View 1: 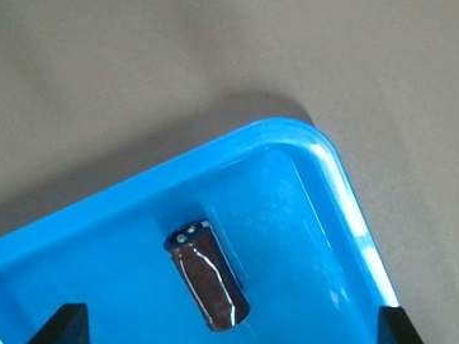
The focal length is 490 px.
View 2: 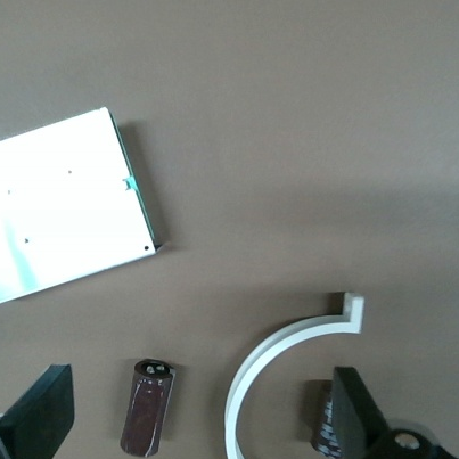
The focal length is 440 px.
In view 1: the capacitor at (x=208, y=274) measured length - 0.07 meters
